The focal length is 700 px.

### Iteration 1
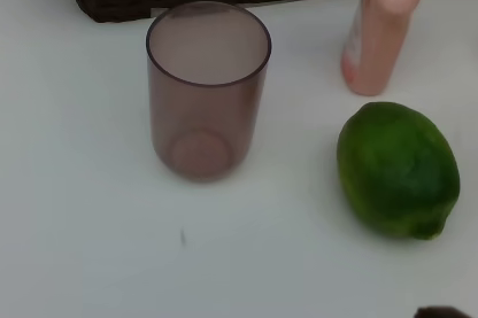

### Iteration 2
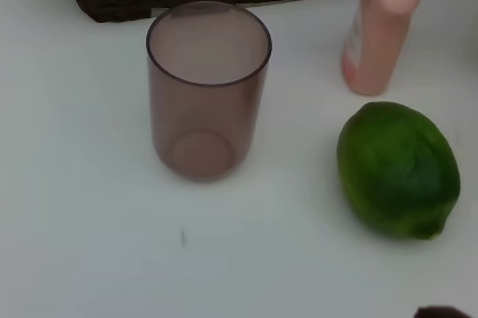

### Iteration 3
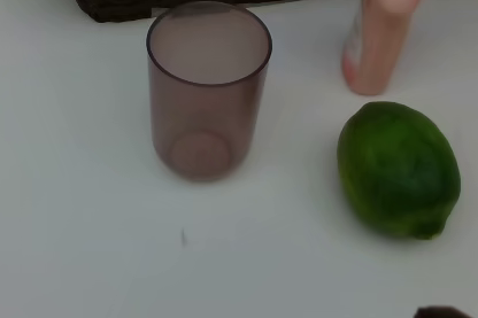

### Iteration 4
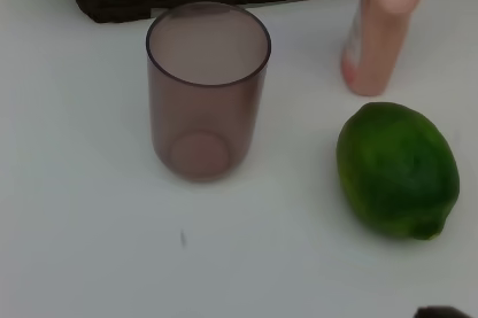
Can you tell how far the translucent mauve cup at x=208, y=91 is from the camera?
Along the camera's viewing axis, the translucent mauve cup at x=208, y=91 is 15.4 inches out.
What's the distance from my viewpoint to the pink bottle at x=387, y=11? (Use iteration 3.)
From the look of it, the pink bottle at x=387, y=11 is 17.7 inches from the camera.
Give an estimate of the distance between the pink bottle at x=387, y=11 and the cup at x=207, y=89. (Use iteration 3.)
A straight line from the pink bottle at x=387, y=11 to the cup at x=207, y=89 would be 5.7 inches long.
